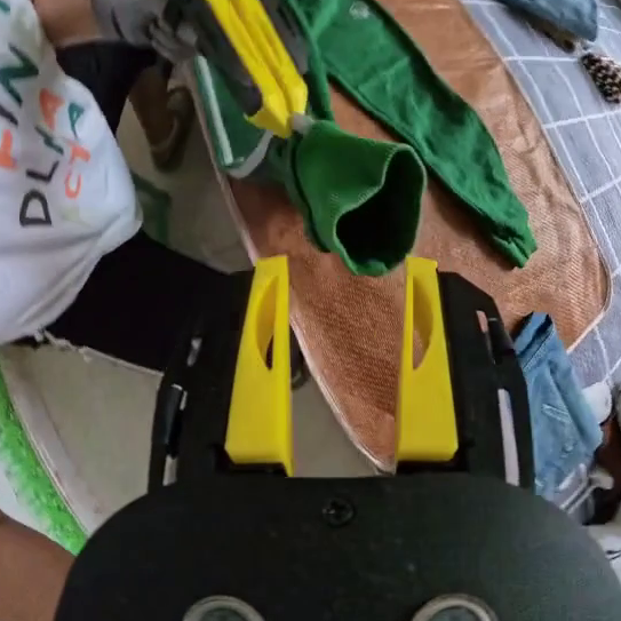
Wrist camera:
Prompt: Tell me how far into the scene the brown mat at pixel x=552, y=223 sits, measured from the camera.
A. 116.9 cm
B. 57.1 cm
C. 239.0 cm
Response: B

Prompt: What's the distance from my viewpoint to point x=619, y=387?
A. 132.6 cm
B. 85.5 cm
C. 35.5 cm
D. 55.1 cm
Response: D

Prompt: how far point x=540, y=164 from the brown mat at pixel x=552, y=223
A. 15.3 cm
B. 6.7 cm
C. 10.1 cm
Response: A

